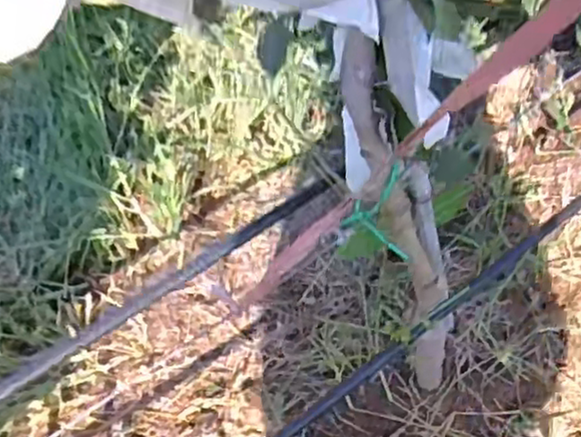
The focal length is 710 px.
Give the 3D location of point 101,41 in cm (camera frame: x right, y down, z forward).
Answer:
(-34.6, -32.9, 158.7)

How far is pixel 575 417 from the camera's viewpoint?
37.85 inches

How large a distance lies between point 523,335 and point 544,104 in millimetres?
501

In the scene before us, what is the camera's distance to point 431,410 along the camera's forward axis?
3.108ft

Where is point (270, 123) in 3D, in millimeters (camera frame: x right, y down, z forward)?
(-28, -189, 1579)

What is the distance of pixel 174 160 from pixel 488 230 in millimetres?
659

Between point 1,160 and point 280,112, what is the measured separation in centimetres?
53.4

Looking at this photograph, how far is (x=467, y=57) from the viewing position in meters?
1.14

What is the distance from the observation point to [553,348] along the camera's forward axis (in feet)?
3.18

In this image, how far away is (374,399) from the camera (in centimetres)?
98.2

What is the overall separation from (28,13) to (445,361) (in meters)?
0.78

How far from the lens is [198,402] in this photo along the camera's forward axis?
106.1 cm

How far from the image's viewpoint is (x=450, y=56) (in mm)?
1131

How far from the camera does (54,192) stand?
146.8 cm

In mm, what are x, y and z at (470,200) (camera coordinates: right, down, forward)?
(298, -32, 1162)

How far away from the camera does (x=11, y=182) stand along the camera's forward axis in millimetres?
1527

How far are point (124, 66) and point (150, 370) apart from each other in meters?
0.70

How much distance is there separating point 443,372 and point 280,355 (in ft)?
0.82
